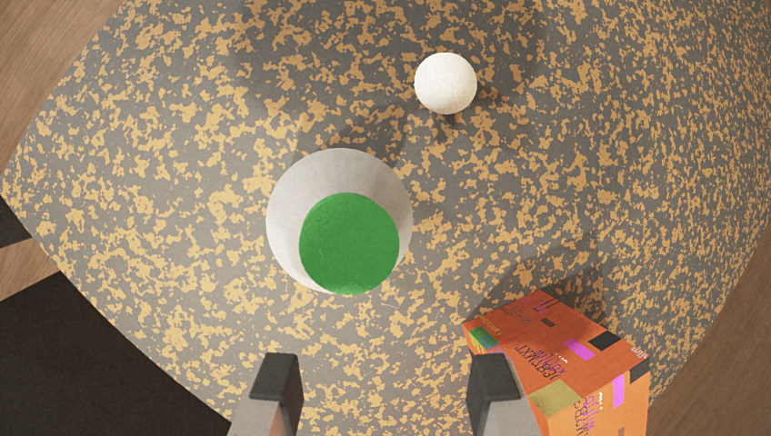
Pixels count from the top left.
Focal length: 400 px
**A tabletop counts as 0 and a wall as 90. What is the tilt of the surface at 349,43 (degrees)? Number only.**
0

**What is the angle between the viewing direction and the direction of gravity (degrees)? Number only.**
13

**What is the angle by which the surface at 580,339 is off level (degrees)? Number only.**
90

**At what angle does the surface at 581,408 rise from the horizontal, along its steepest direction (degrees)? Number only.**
1

